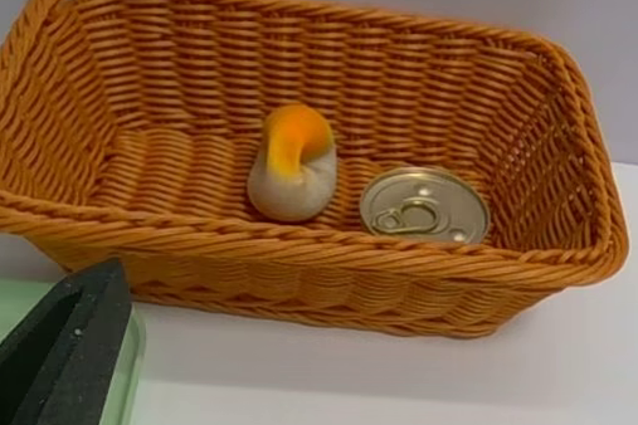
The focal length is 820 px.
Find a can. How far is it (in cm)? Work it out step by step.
Location: (424, 204)
Opposite edges: (362, 197), (487, 209)
Span in the image = √((487 - 362)² + (209 - 197)²) = 126 px
Actual span ≈ 6.6 cm
Distance from the camera = focal length × actual span / span in the image = 820 × 6.6 / 126 = 43.0 cm
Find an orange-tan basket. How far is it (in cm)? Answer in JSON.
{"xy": [144, 69], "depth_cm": 46.6}
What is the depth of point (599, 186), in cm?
38.9
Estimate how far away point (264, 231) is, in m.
0.34
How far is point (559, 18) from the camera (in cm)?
47.6
